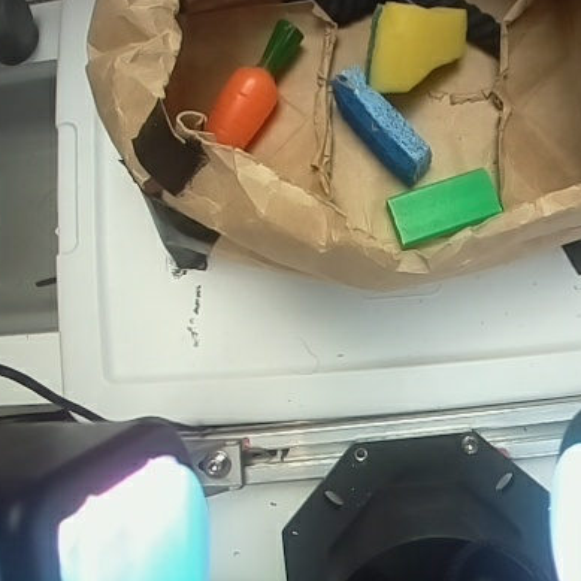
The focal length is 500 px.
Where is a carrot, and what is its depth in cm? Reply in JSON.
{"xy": [244, 105], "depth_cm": 27.9}
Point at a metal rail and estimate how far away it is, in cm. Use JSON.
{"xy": [504, 429], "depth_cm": 28.3}
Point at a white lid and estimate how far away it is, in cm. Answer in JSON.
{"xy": [399, 333], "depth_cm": 28.8}
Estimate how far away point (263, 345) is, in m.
0.29
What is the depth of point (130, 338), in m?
0.29
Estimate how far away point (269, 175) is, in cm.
17.4
